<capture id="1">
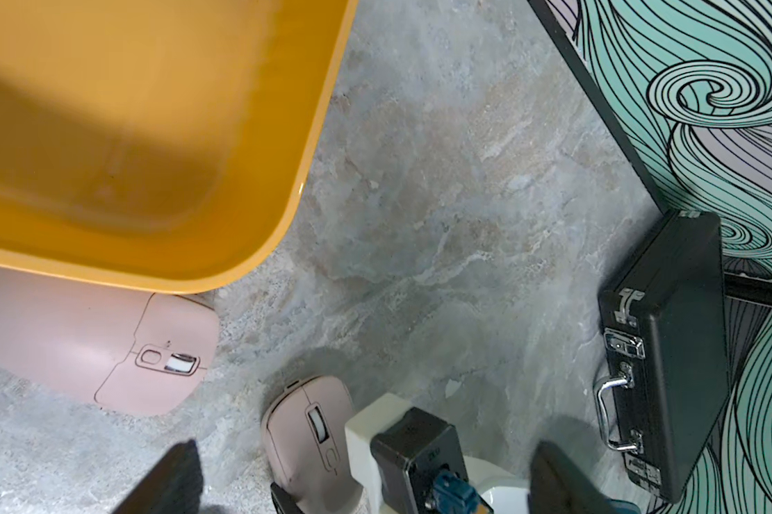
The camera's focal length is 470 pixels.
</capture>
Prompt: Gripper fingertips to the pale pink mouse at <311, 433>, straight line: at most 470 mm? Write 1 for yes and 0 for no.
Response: 1

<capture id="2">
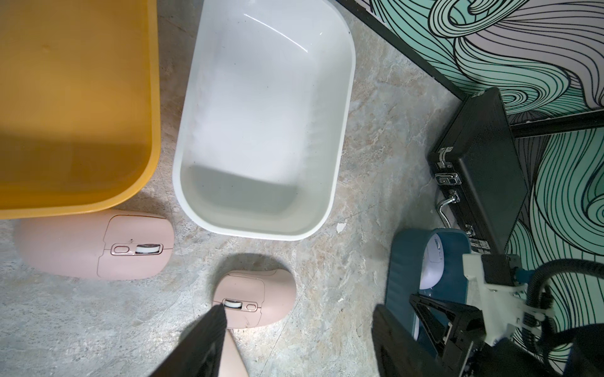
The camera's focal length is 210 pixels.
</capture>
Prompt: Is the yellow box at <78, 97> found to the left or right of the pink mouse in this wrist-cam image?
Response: left

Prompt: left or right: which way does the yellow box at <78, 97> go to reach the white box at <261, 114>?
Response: right

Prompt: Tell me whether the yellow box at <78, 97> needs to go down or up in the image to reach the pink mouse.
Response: down

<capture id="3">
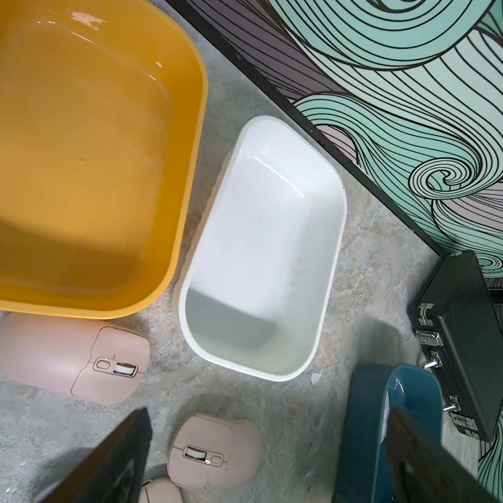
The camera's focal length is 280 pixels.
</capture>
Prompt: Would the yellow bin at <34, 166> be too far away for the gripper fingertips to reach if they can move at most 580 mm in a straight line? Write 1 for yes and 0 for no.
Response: 0

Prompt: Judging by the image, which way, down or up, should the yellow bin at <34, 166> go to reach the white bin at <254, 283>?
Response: down

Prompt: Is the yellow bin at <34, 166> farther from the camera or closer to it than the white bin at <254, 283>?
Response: closer

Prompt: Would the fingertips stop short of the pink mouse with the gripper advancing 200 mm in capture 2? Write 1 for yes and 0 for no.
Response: 0

